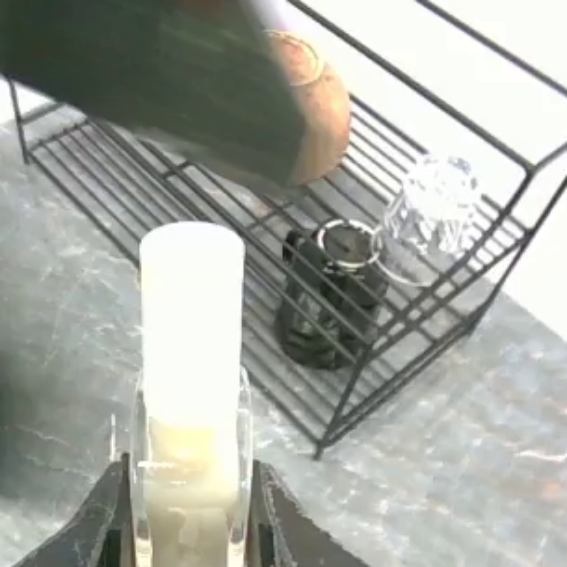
If you pull the white cap located at (194, 259) toward the centre of the photo, on which side of it are you, left or right?
=> Right
If a lidar swept both from the same distance, which of the white cap located at (194, 259) or the dark bottle located at (329, 263) would it hit with fewer beams?
=> The white cap
If the camera turned away from the white cap located at (194, 259) by mistake, from which edge of the view would the white cap located at (194, 259) leave, right or left?
=> Left
At the same distance, could all of the white cap located at (194, 259) be captured in a frame sized to just contain the dark bottle located at (329, 263)?
=> Yes
